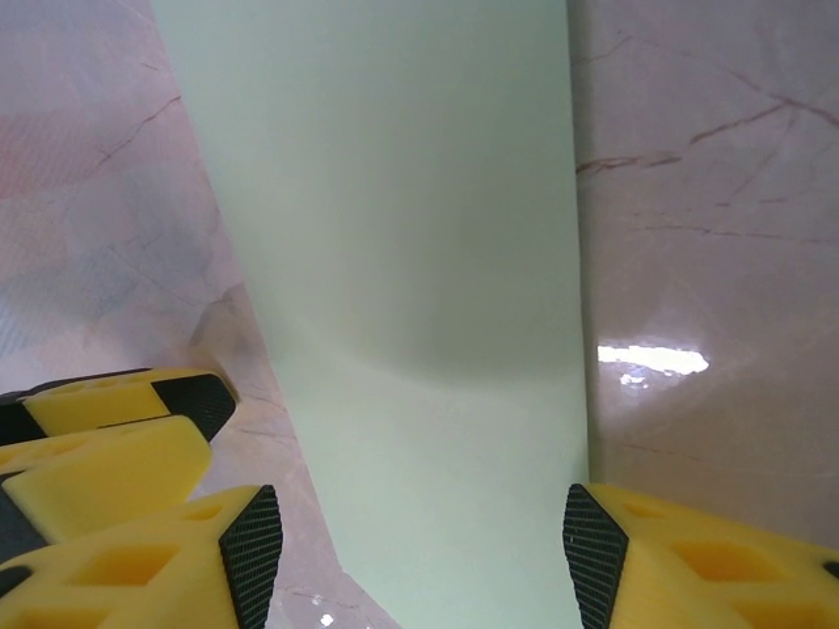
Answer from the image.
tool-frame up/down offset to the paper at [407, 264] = 37 millimetres up
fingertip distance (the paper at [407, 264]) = 46 millimetres
